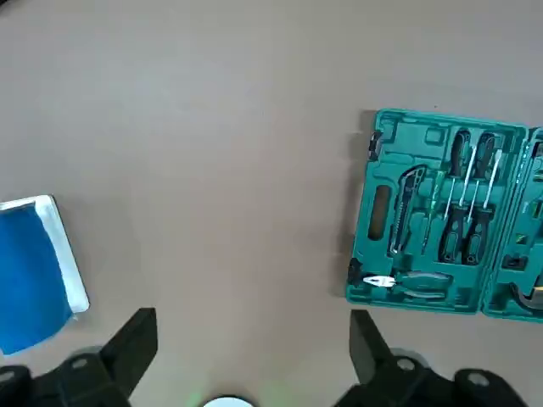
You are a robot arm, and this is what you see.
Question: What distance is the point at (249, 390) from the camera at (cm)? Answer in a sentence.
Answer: The depth of the point at (249, 390) is 69.8 centimeters.

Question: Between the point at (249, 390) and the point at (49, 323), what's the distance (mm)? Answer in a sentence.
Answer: In the real scene, the point at (249, 390) and the point at (49, 323) are separated by 409 millimeters, point to point.

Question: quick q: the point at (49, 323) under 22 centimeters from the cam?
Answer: no

